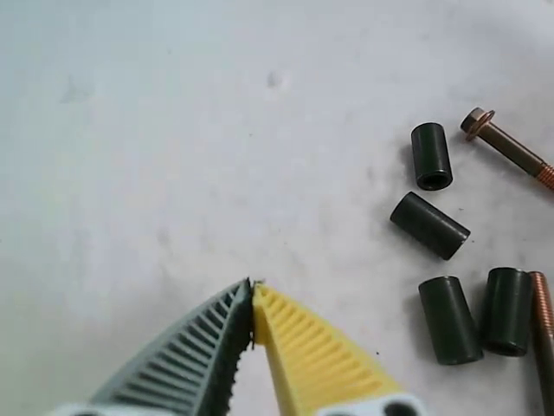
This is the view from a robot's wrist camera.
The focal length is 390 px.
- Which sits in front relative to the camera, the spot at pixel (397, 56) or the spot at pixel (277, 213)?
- Comparing the spot at pixel (397, 56) with the spot at pixel (277, 213), the nearer to the camera is the spot at pixel (277, 213).
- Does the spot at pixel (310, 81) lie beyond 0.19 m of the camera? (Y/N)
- Y
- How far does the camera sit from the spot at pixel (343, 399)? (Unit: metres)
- Measured from the camera, the spot at pixel (343, 399) is 0.081 m away.
